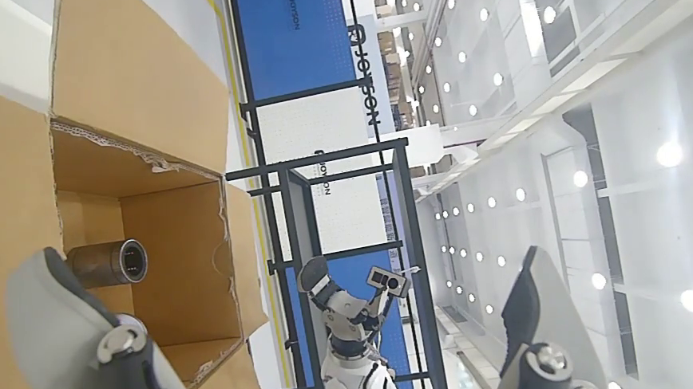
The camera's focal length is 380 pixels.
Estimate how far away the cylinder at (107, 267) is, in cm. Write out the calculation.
Physical span ≈ 4.8 cm
Opposite edges: (104, 243), (110, 285)
Span in the image = √((110 - 104)² + (285 - 243)²) = 42 px
Distance = focal length × physical span / span in the image = 380 × 4.8 / 42 = 43.4 cm
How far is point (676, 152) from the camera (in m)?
3.63
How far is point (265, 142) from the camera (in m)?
3.32
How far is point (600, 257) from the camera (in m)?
4.51
